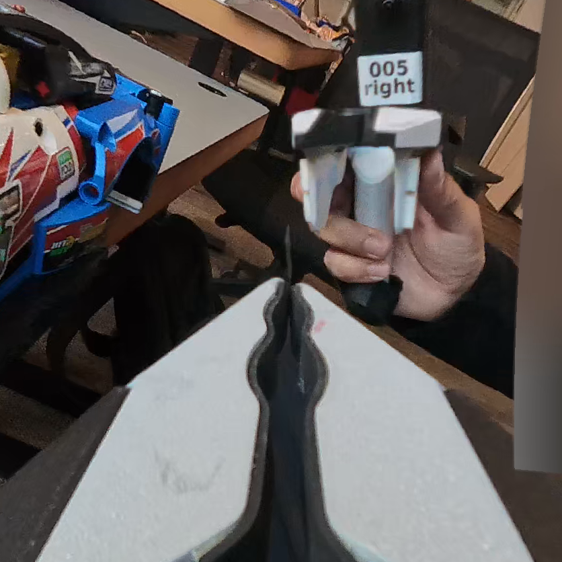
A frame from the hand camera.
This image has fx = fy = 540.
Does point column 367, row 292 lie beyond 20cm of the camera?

yes

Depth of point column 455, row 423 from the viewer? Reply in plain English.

Looking through the camera, point column 455, row 423 is about 8.5cm away.

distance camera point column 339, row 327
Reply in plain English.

Measured from the camera, point column 339, row 327 is 11.1cm away.

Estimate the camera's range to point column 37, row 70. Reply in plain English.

The camera's distance to point column 37, row 70 comes out to 16.6cm.

